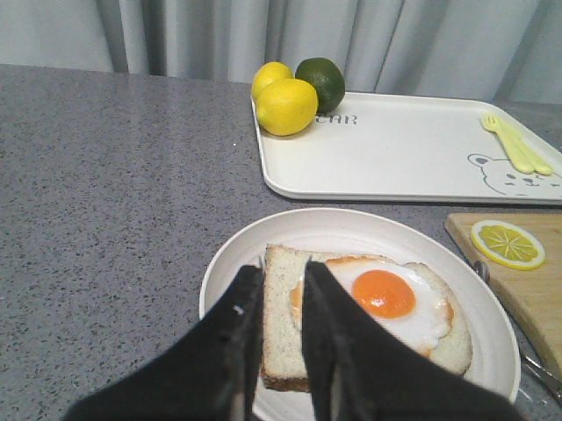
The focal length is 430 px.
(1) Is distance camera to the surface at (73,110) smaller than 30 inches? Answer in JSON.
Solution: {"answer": true}
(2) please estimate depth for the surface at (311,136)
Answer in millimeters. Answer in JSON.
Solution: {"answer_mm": 523}
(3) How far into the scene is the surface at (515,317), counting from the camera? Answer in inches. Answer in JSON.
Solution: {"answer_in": 12.3}
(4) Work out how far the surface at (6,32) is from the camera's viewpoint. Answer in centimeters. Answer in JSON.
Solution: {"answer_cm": 59.8}
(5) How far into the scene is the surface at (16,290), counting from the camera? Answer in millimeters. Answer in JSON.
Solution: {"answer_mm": 288}
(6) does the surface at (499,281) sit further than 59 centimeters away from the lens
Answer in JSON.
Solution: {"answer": false}
